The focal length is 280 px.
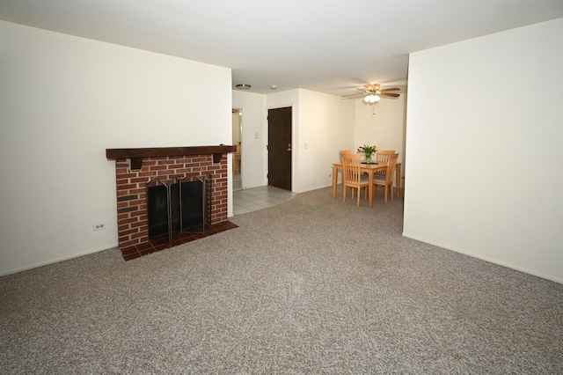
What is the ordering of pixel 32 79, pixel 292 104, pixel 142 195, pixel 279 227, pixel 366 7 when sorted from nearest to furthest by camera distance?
pixel 366 7 → pixel 32 79 → pixel 142 195 → pixel 279 227 → pixel 292 104

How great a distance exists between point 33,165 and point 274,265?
8.40 feet

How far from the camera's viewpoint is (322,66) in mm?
4023

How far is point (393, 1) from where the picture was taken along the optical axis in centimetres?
213

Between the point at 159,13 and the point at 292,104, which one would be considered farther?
the point at 292,104

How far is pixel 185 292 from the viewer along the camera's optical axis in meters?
2.31

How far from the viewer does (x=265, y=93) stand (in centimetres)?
655

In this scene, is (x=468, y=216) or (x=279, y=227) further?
(x=279, y=227)

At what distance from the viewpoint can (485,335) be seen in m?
1.82

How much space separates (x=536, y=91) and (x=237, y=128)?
24.6 feet

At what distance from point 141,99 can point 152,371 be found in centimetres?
290

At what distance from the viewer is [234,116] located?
878cm

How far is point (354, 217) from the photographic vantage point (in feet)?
14.4

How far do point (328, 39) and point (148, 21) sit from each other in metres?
1.76

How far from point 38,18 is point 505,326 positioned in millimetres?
4459

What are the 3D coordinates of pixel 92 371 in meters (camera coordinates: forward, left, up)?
(1.53, 1.05, -1.02)

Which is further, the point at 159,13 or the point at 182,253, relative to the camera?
the point at 182,253

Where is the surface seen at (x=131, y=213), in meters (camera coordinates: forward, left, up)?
(3.24, 1.77, -0.31)

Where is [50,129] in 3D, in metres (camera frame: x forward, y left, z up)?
(2.74, 2.30, 0.57)

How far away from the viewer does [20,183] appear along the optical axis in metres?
2.64

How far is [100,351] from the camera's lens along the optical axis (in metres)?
1.68

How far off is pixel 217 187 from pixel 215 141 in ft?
2.24

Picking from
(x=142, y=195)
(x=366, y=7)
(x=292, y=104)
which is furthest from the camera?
(x=292, y=104)
